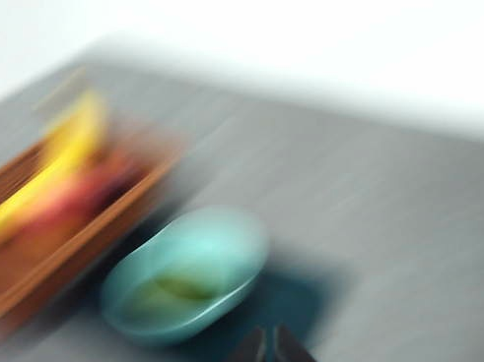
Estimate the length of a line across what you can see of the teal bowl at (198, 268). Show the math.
Actual size ≈ 20.7 cm
Edges: (118, 328), (258, 223)
Apparent size = √((258 - 118)² + (328 - 223)²) = 175 px
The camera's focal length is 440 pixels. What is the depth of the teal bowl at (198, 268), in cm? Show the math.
Depth = focal length × actual size / apparent size = 440 × 20.7 / 175 = 52.0 cm
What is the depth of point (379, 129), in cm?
68.9
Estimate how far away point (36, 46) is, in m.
0.884
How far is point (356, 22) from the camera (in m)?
0.673
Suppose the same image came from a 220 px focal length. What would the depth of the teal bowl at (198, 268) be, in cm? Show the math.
Depth = focal length × actual size / apparent size = 220 × 20.7 / 175 = 26.0 cm
